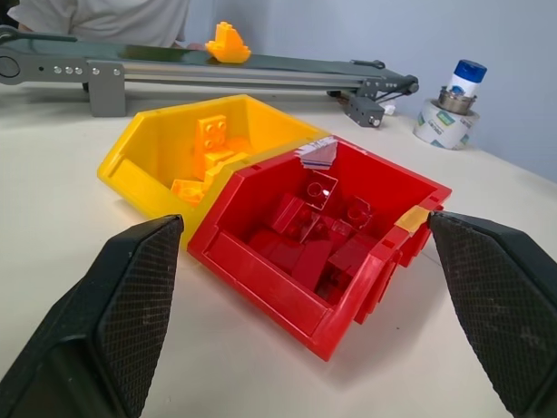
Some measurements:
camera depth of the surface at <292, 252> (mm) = 250
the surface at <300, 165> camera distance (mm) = 292
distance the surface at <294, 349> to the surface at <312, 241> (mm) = 80
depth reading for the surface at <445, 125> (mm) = 593
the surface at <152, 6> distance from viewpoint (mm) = 993
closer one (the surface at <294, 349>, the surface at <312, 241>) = surface at <294, 349>
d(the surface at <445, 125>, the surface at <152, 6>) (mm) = 863
